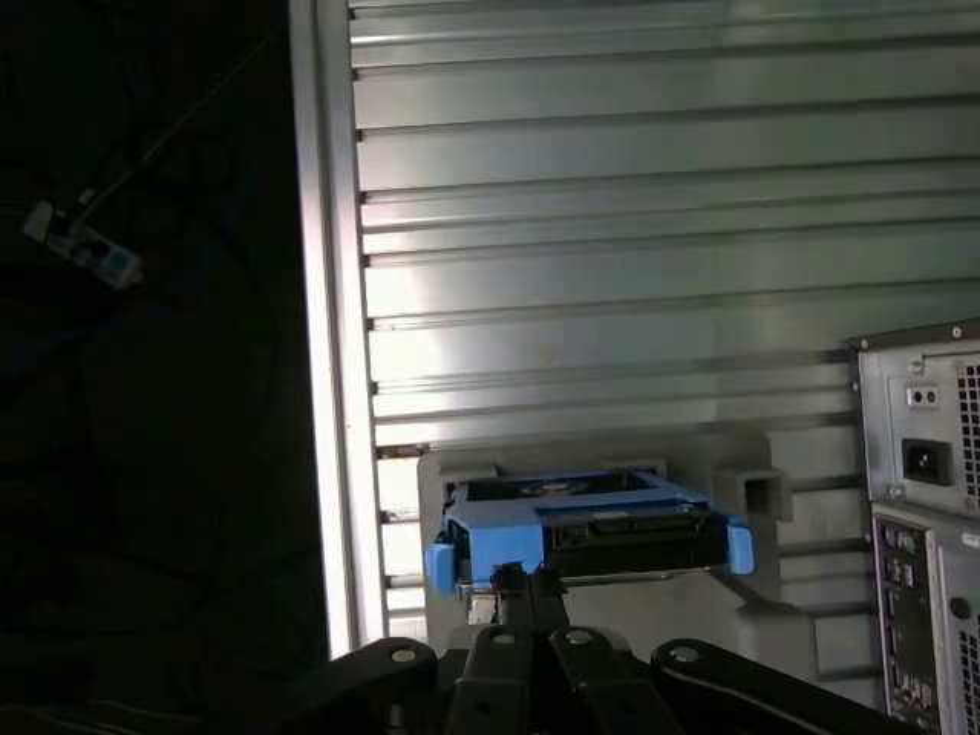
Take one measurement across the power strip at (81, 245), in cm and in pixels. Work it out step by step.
Physical span: about 23.6 cm
Endpoints: (29, 214), (140, 280)
Apparent span = sqrt((140 - 29)^2 + (280 - 214)^2) = 129 px
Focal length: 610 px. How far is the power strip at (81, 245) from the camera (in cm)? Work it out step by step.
Depth = focal length * physical span / apparent span = 610 * 23.6 / 129 = 111.6 cm
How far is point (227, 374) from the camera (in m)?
1.176
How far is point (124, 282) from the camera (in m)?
1.164
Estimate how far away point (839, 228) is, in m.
0.382
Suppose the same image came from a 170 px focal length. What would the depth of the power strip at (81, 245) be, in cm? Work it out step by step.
Depth = focal length * physical span / apparent span = 170 * 23.6 / 129 = 31.1 cm
